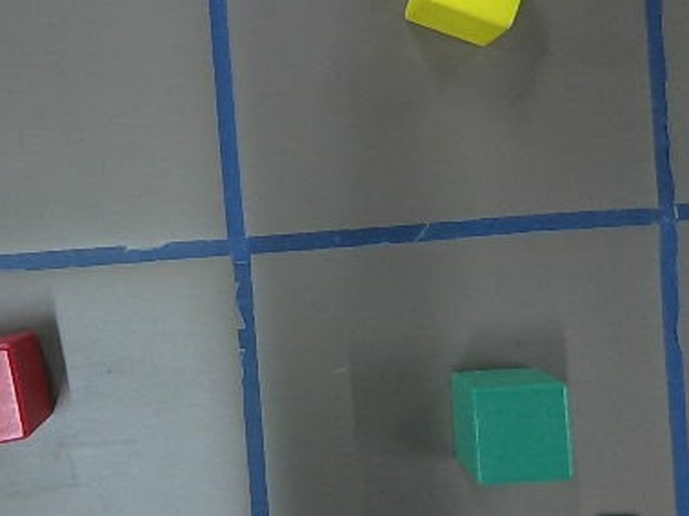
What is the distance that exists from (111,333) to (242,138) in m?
0.131

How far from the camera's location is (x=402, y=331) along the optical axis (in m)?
0.477

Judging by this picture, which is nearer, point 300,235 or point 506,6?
point 506,6

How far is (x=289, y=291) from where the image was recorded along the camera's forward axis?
47.0 centimetres

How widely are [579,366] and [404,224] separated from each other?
0.126 m

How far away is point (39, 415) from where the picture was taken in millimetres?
434

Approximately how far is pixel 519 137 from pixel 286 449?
0.217 metres

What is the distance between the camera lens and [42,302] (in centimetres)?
45.7

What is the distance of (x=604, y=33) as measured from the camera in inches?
18.97

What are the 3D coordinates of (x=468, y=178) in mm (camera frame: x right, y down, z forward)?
(68, -44, 478)

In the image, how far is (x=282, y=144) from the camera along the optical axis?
466mm

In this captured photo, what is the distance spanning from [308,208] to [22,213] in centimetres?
15.9

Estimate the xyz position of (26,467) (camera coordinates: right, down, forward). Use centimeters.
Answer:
(-17.8, 11.8, 46.0)

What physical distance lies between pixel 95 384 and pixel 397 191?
200 millimetres

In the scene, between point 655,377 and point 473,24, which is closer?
point 473,24

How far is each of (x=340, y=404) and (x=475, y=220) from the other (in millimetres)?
127

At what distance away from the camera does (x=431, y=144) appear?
47.5 cm

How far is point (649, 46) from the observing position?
485mm

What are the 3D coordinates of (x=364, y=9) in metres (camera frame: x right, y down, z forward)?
(0.011, -0.138, 0.468)

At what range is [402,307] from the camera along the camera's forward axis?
477mm

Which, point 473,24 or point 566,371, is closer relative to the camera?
point 473,24
